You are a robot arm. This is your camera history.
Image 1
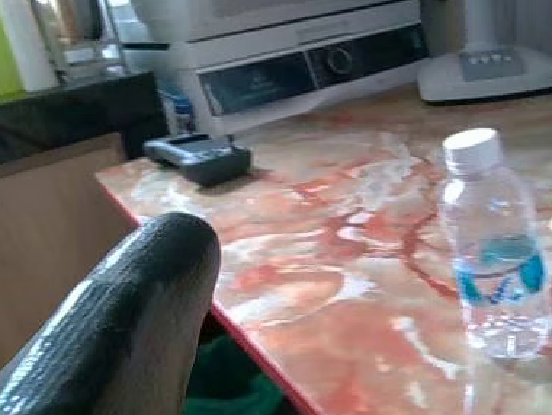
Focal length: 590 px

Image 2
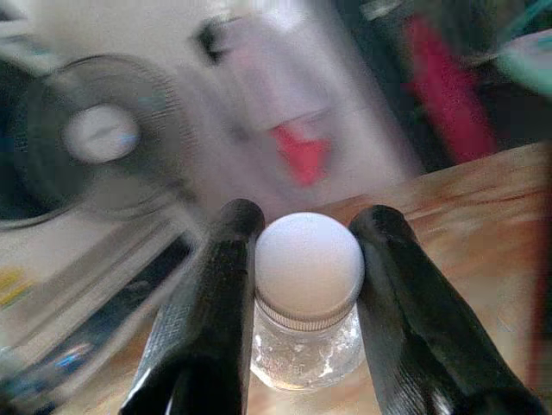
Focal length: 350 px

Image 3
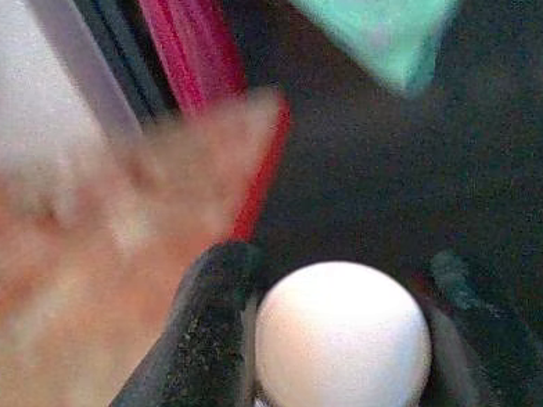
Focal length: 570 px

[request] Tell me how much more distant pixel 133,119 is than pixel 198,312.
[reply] 72.7 centimetres.
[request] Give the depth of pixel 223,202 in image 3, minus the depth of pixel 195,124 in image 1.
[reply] -75.2 centimetres.
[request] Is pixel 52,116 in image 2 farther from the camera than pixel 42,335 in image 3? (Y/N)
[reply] Y.
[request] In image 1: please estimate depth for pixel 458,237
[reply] 31.2 centimetres.
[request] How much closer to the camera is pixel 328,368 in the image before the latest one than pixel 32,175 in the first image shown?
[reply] 95.6 centimetres.
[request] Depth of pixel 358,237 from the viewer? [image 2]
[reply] 9.1 centimetres.
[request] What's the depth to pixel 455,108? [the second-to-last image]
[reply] 73.6 centimetres.
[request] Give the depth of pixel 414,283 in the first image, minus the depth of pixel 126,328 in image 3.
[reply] 12.2 centimetres.
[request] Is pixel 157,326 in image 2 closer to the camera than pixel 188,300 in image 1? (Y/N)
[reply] Y.
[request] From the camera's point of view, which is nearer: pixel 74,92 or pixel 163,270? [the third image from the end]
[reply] Pixel 163,270.
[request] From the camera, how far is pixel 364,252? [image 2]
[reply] 8.6 centimetres.
